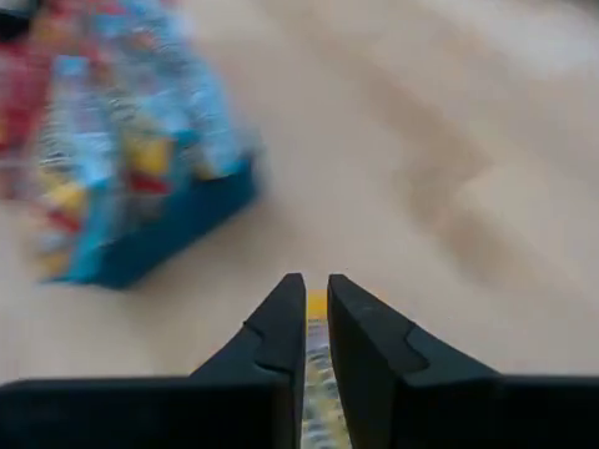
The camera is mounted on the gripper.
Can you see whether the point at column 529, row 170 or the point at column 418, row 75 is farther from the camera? the point at column 418, row 75
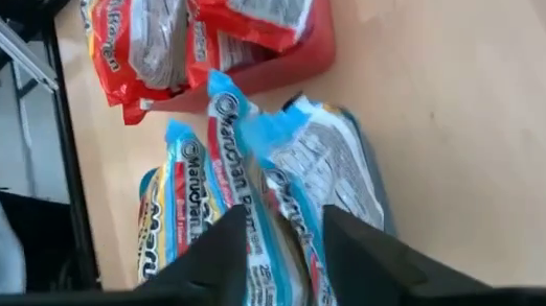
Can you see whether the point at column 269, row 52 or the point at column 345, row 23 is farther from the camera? the point at column 345, row 23
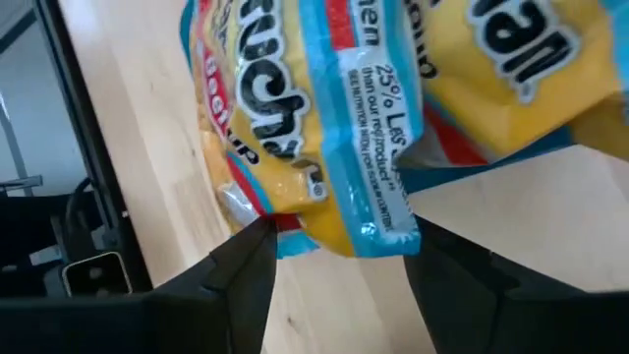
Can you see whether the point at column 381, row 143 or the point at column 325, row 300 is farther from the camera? the point at column 325, row 300
